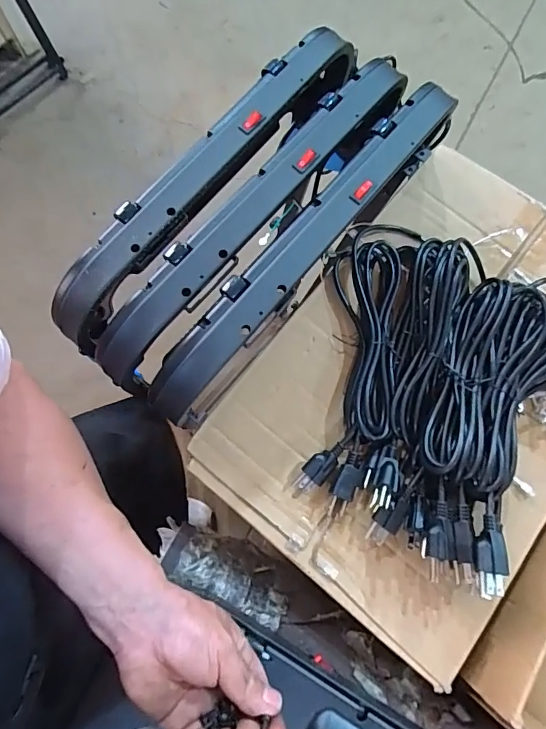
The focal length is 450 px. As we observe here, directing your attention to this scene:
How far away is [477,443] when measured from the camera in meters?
0.467

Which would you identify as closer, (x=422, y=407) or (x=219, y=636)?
(x=219, y=636)

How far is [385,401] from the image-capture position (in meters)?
0.512

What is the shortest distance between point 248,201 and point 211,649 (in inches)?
15.38

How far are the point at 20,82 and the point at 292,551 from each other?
218.4 centimetres

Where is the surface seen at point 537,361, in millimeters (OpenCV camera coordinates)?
(285, -6, 495)

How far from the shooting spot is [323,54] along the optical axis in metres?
0.467

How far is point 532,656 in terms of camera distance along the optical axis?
441mm

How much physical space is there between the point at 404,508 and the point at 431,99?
1.402ft

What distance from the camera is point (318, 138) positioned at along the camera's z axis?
1.439ft

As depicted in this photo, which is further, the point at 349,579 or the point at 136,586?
the point at 349,579

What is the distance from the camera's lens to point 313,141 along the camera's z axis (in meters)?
0.438

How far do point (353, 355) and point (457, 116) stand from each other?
1.454 meters

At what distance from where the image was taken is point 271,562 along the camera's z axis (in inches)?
22.99

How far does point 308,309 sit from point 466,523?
0.278 metres

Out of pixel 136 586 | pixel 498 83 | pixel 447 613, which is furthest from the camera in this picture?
pixel 498 83

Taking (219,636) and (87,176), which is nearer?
(219,636)

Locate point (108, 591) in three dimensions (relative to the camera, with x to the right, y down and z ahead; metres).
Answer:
(-0.136, 0.184, 0.388)

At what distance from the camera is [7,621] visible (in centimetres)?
39.4

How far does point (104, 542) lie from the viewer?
39.5cm

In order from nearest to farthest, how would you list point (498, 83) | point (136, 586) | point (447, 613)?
point (136, 586), point (447, 613), point (498, 83)

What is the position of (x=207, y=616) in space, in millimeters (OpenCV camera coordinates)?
(-56, 209, 402)

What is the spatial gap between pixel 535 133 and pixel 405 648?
186.3cm
